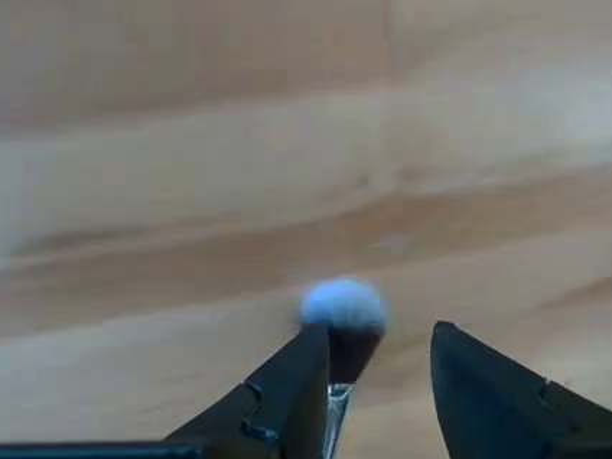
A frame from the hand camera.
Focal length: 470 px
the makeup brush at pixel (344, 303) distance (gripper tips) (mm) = 20
